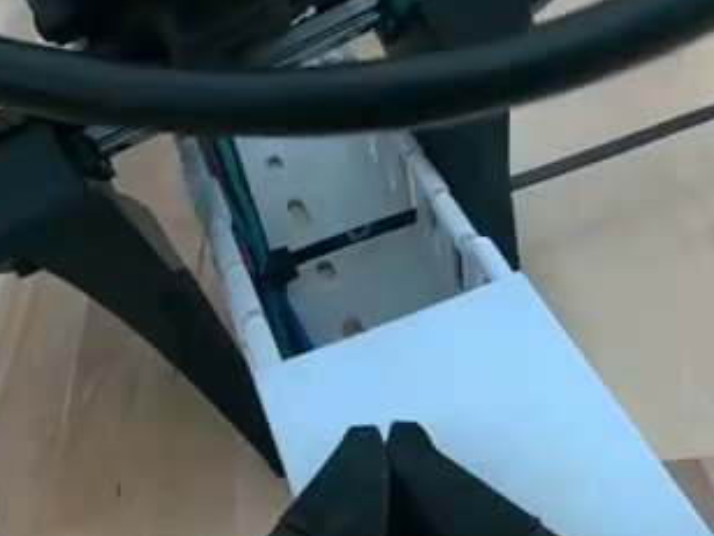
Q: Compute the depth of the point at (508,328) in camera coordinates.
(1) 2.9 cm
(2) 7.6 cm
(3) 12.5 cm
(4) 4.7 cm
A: (3)
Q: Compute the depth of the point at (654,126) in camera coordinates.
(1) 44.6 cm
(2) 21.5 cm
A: (2)
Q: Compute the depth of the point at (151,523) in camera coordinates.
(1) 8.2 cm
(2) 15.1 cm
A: (2)
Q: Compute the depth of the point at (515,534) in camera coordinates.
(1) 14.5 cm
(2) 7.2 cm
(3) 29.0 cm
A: (2)
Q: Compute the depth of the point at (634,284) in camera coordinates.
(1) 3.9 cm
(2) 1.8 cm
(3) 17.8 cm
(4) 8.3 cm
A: (3)
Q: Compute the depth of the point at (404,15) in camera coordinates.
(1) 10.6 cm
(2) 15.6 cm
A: (2)
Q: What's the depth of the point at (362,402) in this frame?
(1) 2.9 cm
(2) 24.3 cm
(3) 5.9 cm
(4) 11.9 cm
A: (4)
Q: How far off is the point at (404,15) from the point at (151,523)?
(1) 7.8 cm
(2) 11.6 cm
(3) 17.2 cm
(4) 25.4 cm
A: (2)
